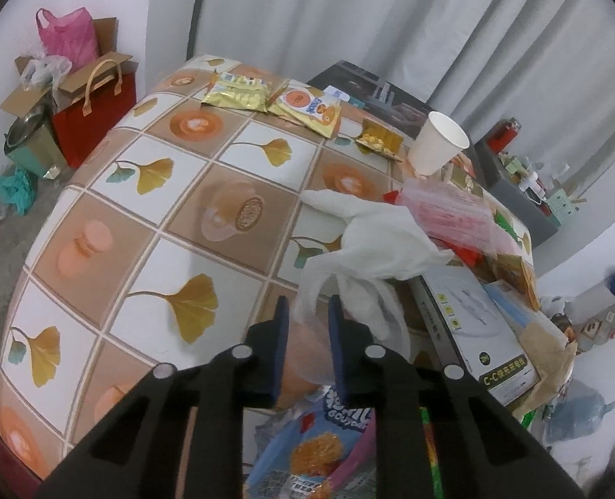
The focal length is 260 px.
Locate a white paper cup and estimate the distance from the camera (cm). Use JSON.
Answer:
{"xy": [436, 144], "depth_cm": 29.5}

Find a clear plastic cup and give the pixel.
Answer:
(310, 351)

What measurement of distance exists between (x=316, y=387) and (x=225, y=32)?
1128 mm

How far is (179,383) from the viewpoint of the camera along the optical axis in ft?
0.21

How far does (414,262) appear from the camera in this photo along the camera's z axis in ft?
0.64

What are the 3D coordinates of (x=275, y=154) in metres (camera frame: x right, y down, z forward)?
(-0.035, -0.106, 0.272)

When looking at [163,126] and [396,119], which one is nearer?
[163,126]

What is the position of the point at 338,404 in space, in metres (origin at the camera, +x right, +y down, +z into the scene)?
(0.020, 0.102, 0.147)

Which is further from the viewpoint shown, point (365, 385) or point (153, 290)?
point (153, 290)

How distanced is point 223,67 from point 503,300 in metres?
0.53

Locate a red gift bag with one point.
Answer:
(94,112)

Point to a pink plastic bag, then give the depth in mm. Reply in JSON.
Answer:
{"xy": [447, 215], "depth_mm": 249}

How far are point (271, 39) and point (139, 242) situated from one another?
3.036 feet

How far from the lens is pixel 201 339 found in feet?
0.53

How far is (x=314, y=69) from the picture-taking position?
31.65 inches

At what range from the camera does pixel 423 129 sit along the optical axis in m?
0.30

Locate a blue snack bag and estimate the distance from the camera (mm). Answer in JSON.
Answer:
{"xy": [321, 448], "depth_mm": 131}

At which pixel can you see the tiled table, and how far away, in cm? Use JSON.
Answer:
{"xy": [140, 209], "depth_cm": 18.8}

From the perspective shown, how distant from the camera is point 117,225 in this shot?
6.84 inches

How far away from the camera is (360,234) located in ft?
0.68

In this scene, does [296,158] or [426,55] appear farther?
[426,55]

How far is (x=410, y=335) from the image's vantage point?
8.37 inches

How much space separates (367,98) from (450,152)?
1.188 ft
